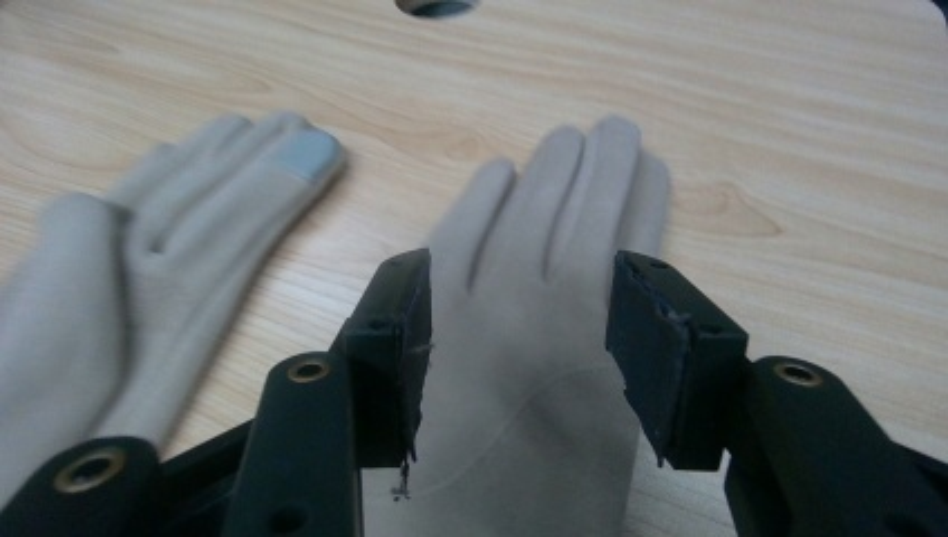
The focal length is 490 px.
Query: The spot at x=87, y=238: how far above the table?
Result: roughly 0.02 metres
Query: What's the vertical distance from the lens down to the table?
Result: roughly 0.15 metres
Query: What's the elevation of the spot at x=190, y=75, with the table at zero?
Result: roughly 0.00 metres
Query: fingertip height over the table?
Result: roughly 0.05 metres
